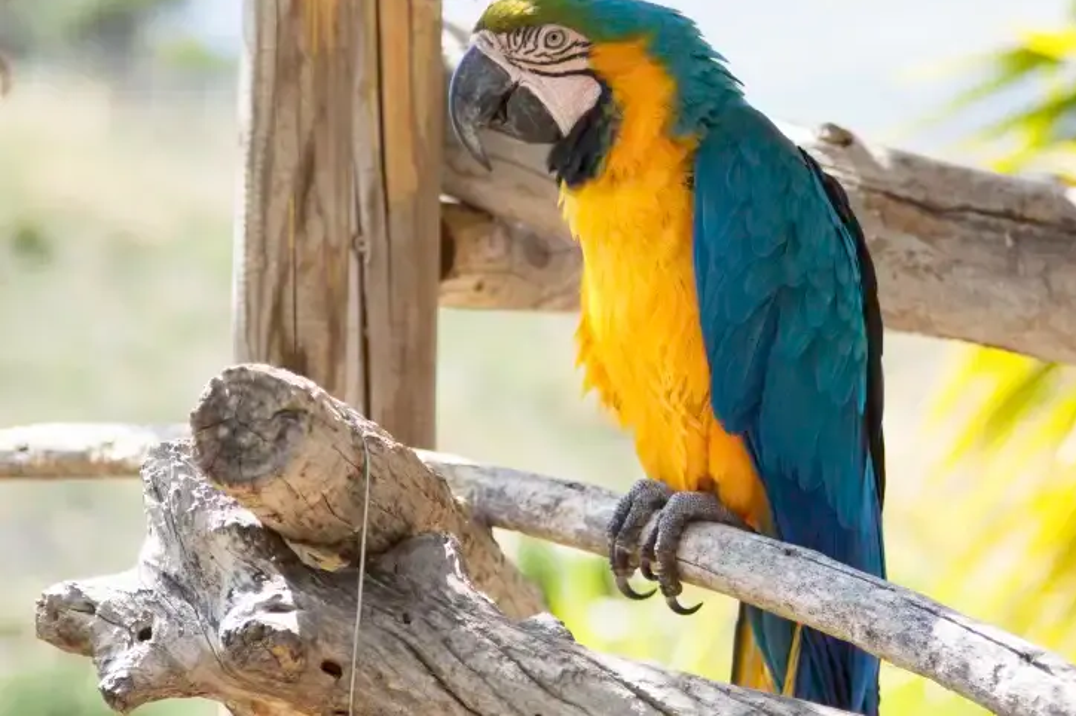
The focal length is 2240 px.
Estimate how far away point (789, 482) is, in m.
1.408
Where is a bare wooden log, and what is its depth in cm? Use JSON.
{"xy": [327, 477], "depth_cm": 119.4}
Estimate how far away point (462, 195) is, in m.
1.644
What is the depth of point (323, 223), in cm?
153.5
